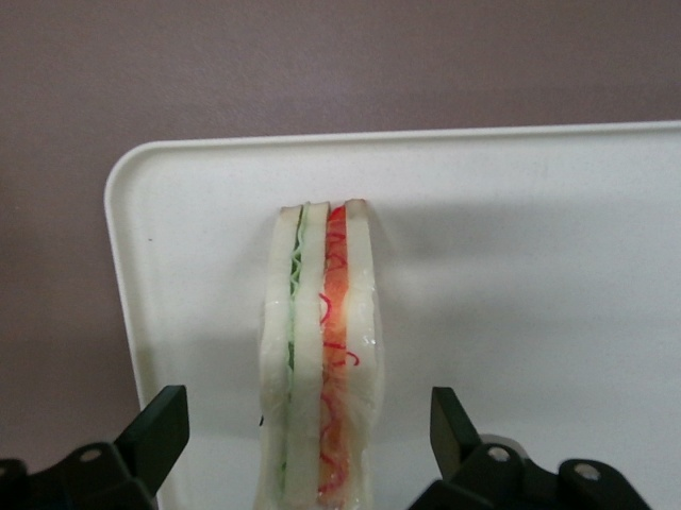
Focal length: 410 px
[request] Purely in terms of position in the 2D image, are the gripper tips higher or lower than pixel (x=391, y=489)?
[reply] higher
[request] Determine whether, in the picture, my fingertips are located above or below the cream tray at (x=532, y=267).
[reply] below
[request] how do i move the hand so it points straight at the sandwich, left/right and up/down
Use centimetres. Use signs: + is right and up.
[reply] (0.3, 1.6)
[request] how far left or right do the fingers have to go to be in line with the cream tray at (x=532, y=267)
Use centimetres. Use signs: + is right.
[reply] 11.7
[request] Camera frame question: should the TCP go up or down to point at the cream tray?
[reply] up
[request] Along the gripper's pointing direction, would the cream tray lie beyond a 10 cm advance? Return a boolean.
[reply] false
